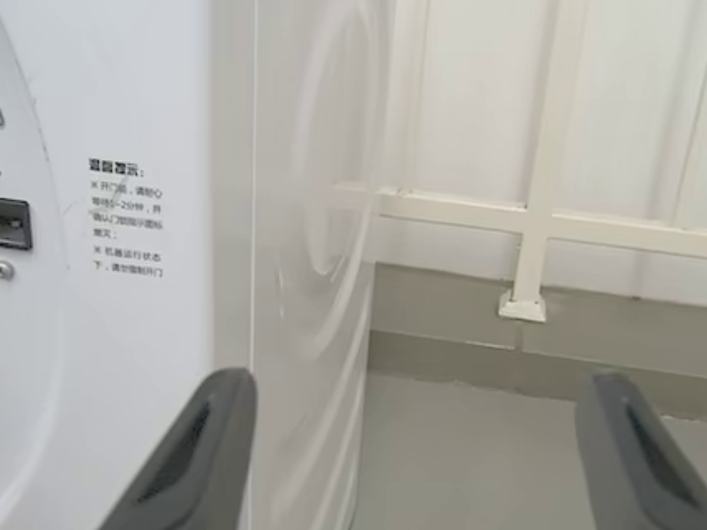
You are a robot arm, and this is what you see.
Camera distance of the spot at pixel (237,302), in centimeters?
approximately 36.3 cm
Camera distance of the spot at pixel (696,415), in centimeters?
approximately 109.5 cm
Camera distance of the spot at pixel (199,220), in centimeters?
approximately 31.9 cm
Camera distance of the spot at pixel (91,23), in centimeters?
approximately 29.7 cm
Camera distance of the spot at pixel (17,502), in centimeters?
approximately 39.0 cm
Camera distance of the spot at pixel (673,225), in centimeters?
approximately 114.8 cm
